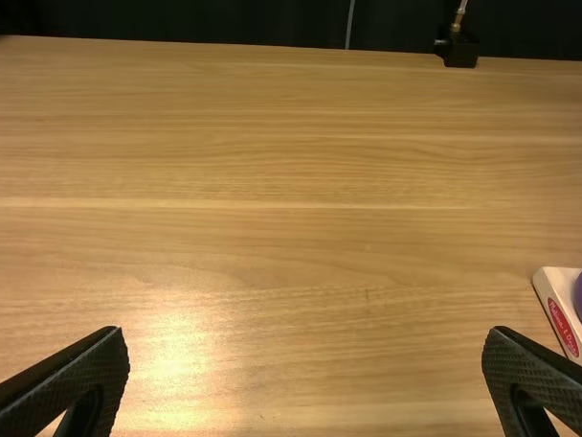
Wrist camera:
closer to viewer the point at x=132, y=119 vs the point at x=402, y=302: The point at x=402, y=302
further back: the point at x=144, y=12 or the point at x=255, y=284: The point at x=144, y=12
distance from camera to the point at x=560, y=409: 5.8cm
